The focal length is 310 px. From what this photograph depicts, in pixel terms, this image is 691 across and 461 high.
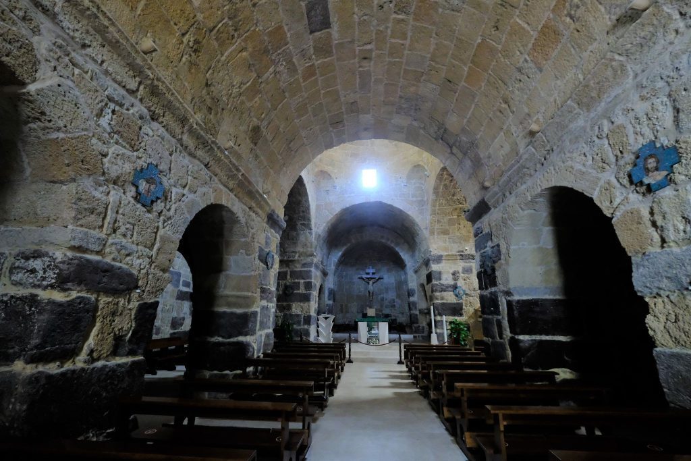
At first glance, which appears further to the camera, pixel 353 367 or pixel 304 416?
pixel 353 367

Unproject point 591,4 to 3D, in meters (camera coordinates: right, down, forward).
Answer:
(1.70, -1.56, 2.14)

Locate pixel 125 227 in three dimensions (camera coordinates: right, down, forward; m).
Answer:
(-1.40, -0.02, 1.96)

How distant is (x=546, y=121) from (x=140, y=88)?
3.34 m

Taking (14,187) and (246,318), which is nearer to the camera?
(14,187)

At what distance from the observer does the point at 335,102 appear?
4.26m

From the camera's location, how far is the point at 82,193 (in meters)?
1.68

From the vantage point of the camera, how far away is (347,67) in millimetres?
3670

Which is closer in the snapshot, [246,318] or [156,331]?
[246,318]

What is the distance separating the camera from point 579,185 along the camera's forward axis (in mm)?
2543

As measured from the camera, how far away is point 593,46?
2.28 metres

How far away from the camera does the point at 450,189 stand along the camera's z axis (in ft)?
29.2

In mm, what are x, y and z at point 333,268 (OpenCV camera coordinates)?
(-496, 1586, 13000)

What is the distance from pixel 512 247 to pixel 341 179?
7053 millimetres

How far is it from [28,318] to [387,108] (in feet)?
14.1

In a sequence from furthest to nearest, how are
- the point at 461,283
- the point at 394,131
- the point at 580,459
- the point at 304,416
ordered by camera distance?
1. the point at 461,283
2. the point at 394,131
3. the point at 304,416
4. the point at 580,459

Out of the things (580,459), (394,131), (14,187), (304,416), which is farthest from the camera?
(394,131)

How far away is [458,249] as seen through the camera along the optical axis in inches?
362

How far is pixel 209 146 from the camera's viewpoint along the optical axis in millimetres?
2844

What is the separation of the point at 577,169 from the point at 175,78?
331 cm

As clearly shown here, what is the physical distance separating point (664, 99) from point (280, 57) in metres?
3.05

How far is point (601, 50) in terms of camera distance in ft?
7.25

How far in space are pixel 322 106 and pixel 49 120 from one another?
314 centimetres
